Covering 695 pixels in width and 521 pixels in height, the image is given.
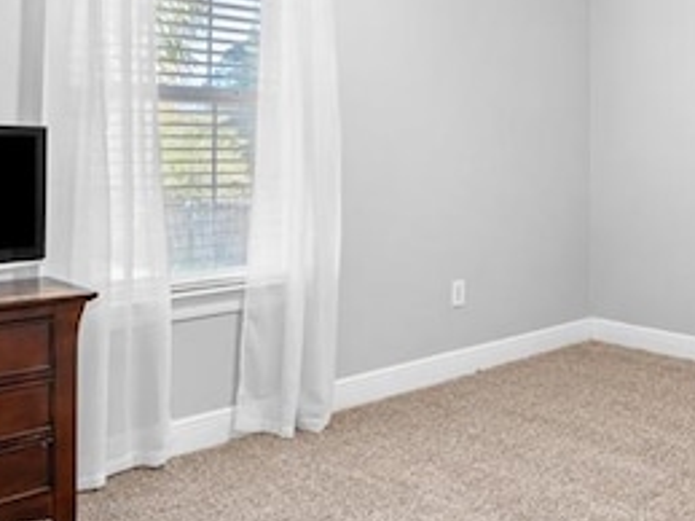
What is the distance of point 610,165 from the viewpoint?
15.1 ft

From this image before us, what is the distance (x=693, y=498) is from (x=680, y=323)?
5.95 ft

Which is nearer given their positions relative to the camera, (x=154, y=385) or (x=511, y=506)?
(x=511, y=506)

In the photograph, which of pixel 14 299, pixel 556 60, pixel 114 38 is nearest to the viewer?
pixel 14 299

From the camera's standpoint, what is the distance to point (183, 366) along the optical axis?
3405mm

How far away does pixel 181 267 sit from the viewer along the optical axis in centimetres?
337

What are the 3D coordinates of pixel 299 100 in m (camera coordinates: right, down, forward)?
(-0.17, -0.62, 3.42)

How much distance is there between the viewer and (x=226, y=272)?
3.46 m

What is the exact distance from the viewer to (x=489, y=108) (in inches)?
167

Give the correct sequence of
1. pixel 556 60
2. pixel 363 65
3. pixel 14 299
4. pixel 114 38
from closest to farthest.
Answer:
pixel 14 299 → pixel 114 38 → pixel 363 65 → pixel 556 60

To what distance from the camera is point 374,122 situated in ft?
12.5

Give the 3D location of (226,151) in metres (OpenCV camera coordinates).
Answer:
(-0.43, -0.42, 3.40)

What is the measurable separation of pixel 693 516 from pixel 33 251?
2.04m

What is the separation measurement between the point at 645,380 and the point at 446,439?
116cm

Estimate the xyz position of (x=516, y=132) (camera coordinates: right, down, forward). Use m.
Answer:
(0.86, -0.65, 4.37)

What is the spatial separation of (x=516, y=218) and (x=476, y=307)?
1.66 feet

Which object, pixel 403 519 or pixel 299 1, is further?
pixel 299 1

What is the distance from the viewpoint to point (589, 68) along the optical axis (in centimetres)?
465

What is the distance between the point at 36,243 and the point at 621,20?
10.3ft

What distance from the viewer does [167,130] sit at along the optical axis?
10.7 ft

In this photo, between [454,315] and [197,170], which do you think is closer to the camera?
[197,170]

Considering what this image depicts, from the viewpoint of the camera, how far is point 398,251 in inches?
157

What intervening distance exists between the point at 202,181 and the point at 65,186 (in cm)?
54
